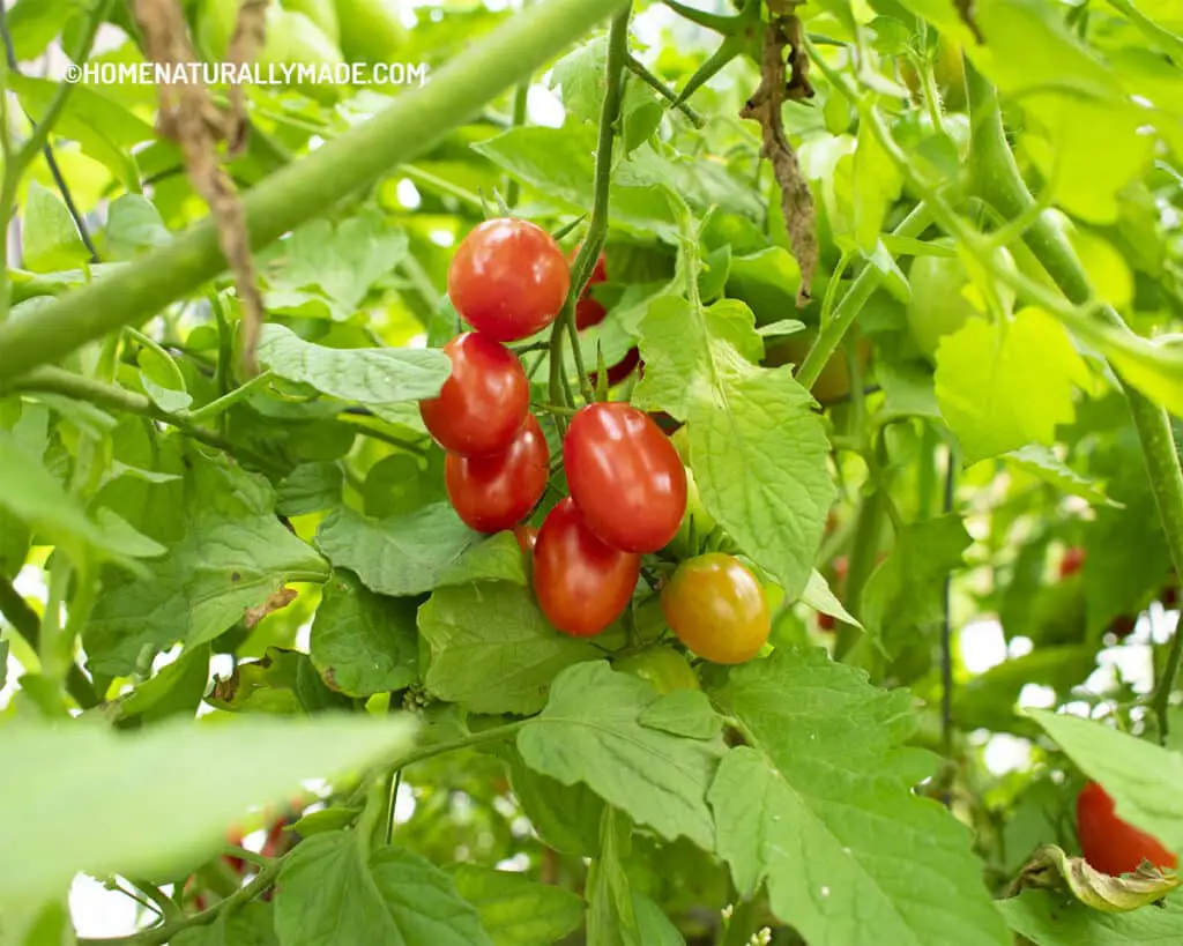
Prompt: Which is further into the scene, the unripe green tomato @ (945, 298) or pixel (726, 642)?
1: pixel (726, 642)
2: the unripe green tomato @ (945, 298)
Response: 2: the unripe green tomato @ (945, 298)

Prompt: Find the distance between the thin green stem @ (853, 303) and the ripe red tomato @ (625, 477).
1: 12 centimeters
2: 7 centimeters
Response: 2: 7 centimeters

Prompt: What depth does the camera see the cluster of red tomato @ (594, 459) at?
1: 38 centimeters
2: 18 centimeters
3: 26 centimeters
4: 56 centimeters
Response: 1: 38 centimeters

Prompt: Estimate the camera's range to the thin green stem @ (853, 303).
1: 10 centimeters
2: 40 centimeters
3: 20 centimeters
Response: 2: 40 centimeters

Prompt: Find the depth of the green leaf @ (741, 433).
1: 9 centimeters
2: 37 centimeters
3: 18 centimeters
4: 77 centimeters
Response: 2: 37 centimeters

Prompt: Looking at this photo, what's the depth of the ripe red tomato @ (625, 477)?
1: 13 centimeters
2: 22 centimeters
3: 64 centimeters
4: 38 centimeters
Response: 4: 38 centimeters

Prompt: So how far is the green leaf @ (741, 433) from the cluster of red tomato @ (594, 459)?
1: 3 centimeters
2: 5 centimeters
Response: 1: 3 centimeters

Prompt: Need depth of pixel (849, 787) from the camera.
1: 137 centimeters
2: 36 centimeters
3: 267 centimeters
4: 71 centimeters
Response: 2: 36 centimeters

